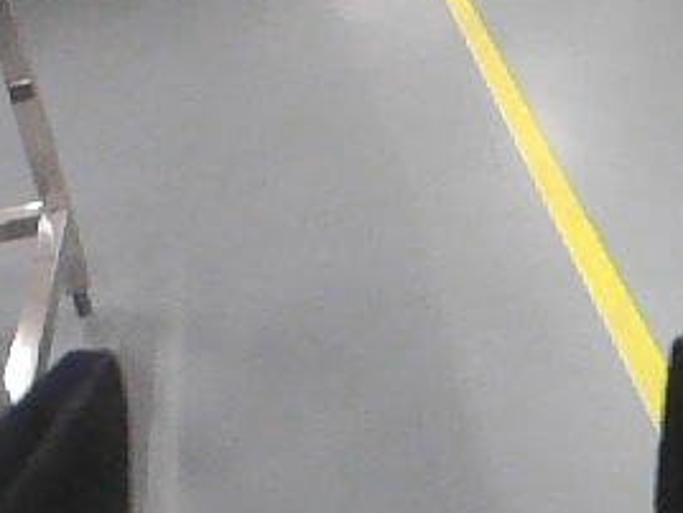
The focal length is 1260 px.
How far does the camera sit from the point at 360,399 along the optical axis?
1.80 m

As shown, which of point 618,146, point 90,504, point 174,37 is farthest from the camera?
point 174,37

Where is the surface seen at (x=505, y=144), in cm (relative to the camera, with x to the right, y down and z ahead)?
(31.1, -21.1, 238.3)

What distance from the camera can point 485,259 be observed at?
6.751 feet

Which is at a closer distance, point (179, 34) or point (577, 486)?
point (577, 486)

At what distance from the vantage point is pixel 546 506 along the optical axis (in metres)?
1.58

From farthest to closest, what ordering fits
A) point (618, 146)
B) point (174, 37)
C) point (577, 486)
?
point (174, 37) > point (618, 146) > point (577, 486)

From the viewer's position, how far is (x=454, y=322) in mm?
1923

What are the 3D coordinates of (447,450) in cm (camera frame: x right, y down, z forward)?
(13.8, 25.1, 168.8)

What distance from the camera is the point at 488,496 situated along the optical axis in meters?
1.61

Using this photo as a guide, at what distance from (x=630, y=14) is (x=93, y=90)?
1.25m

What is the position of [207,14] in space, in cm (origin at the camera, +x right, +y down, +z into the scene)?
(-34.7, -62.2, 322.9)

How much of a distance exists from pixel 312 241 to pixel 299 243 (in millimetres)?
22

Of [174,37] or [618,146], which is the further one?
[174,37]

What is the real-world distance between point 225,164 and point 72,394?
7.859ft

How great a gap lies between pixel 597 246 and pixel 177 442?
2.427ft

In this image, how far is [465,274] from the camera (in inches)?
79.90

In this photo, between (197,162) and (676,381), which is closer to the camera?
(676,381)

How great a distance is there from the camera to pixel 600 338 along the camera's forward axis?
1839 mm

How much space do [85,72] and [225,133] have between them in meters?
0.57

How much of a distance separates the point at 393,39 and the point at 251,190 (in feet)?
2.34

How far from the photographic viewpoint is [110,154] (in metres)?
2.60

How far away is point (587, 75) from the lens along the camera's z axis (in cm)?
259.1
